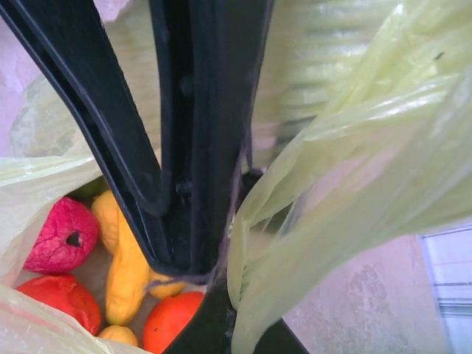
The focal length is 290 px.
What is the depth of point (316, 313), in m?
0.377
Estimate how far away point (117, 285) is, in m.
0.267
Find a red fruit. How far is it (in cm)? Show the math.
Location: (60, 291)
Opposite edges: (37, 278), (100, 315)
Size in pixels = √((100 − 37)² + (315 − 278)²) = 73 px
Actual size ≈ 6.5 cm
Depth = focal length × actual size / size in pixels = 290 × 6.5 / 73 = 25.8 cm
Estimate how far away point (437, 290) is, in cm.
52.2
